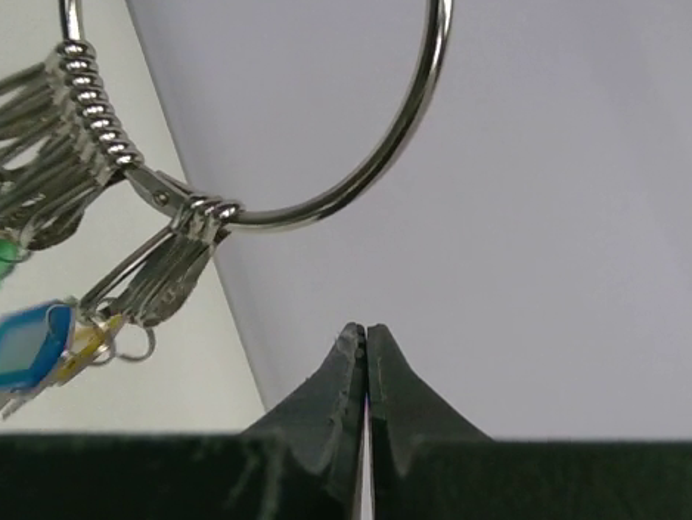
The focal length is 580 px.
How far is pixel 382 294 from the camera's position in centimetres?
69.9

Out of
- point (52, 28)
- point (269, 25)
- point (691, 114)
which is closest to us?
point (691, 114)

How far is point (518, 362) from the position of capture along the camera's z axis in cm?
64.0

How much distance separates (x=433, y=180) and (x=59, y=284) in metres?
0.407

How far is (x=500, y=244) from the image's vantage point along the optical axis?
2.130ft

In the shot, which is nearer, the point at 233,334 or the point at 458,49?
the point at 458,49

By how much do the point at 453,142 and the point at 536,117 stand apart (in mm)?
96

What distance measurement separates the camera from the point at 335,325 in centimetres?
72.1

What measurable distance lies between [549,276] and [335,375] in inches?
22.57

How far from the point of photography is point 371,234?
2.315 feet

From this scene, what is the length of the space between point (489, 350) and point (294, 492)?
25.29 inches

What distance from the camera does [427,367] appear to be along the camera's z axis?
2.227 feet

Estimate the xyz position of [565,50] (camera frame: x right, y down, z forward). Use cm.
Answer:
(24.3, -23.1, 62.3)

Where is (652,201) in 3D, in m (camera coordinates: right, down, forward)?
(0.325, -0.062, 0.591)

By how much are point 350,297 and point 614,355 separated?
0.310 m

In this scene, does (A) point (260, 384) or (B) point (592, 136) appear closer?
(B) point (592, 136)

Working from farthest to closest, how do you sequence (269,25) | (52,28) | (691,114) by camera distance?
1. (269,25)
2. (52,28)
3. (691,114)

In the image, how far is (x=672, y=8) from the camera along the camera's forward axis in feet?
1.916

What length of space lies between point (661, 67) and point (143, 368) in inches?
24.13

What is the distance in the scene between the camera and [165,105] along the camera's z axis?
2.675 ft

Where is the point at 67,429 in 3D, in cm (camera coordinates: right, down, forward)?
(-22.4, 13.6, 46.7)

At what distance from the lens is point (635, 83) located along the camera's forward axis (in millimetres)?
597

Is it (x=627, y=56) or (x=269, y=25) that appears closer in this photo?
(x=627, y=56)
